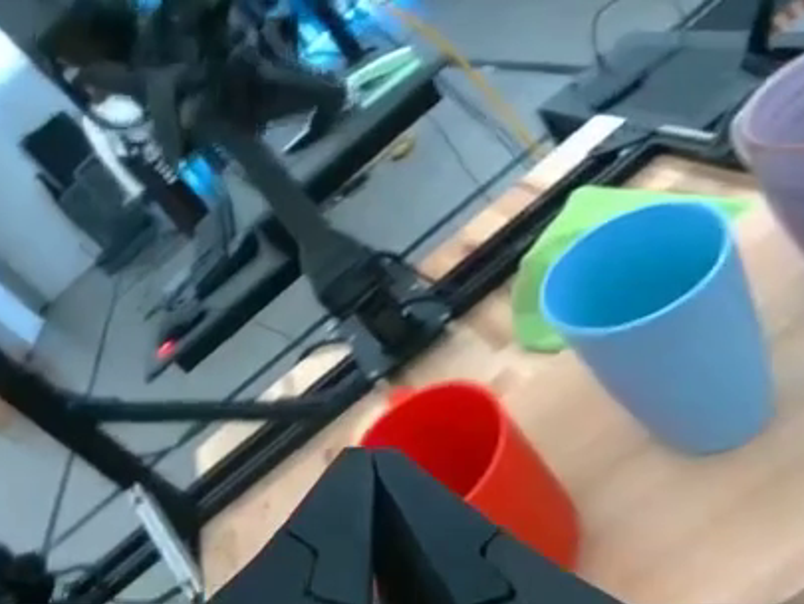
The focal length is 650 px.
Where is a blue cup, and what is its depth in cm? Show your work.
Location: (646, 289)
Edges: (621, 216), (693, 454)
Span in pixels = sqrt((693 - 621)^2 + (454 - 216)^2) = 249 px
Physical span: about 11.8 cm
Distance = focal length * physical span / span in pixels = 650 * 11.8 / 249 = 30.8 cm
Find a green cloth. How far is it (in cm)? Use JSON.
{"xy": [596, 201], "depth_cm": 71.7}
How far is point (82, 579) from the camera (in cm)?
92.9
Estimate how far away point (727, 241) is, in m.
0.257
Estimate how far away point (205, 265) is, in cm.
133.7
